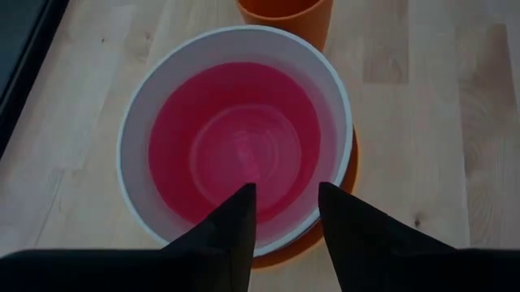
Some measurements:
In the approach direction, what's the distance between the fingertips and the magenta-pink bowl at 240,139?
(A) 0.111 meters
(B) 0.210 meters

(A)

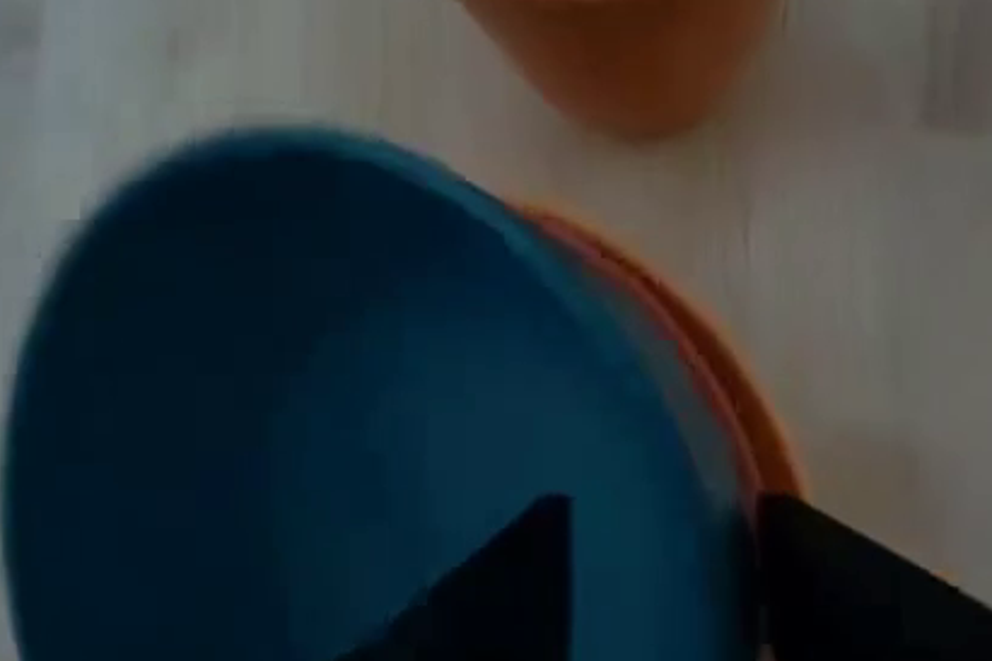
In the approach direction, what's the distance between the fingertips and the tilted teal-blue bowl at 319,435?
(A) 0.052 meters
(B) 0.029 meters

(A)

